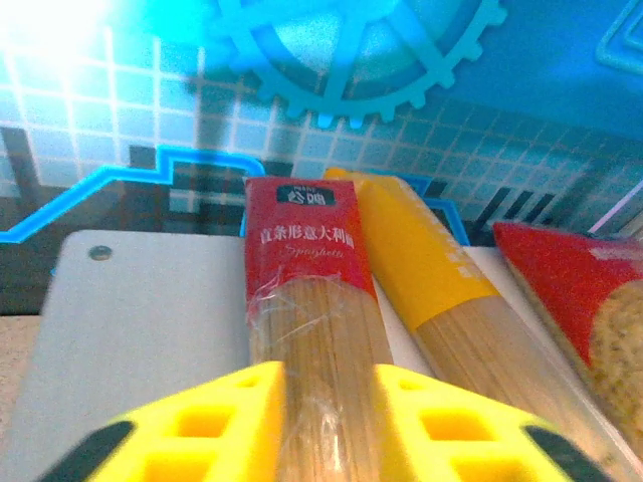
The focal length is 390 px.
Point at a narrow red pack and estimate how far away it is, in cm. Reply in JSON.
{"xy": [301, 251], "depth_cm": 23.0}
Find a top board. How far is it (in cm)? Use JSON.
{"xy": [141, 321], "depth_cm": 20.9}
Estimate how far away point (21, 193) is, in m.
0.408
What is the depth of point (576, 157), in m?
0.537
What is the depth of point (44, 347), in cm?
18.6
